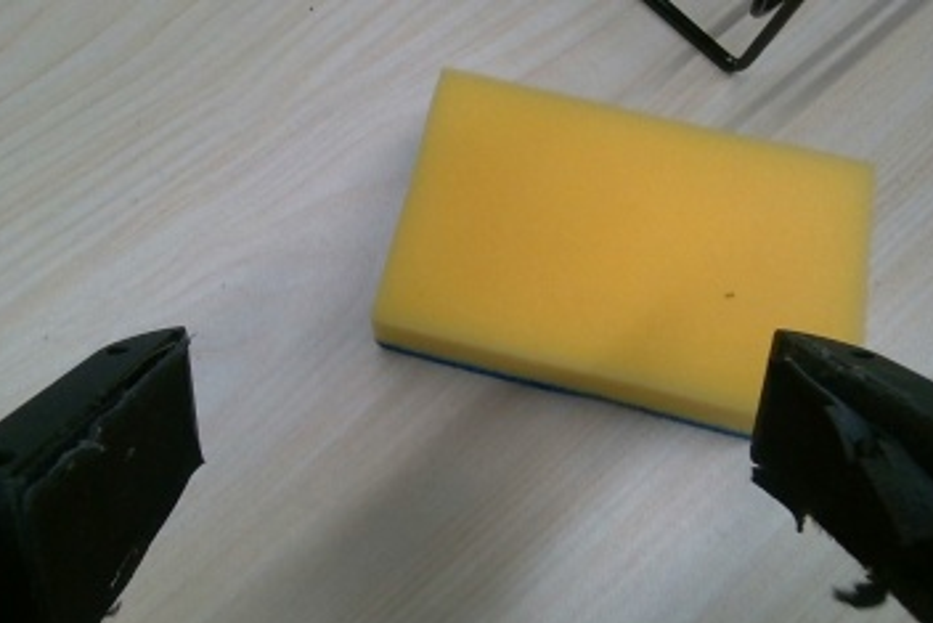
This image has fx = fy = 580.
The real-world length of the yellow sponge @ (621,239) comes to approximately 110 millimetres.
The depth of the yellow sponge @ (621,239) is 137 millimetres.
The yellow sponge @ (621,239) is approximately 71 millimetres in width.
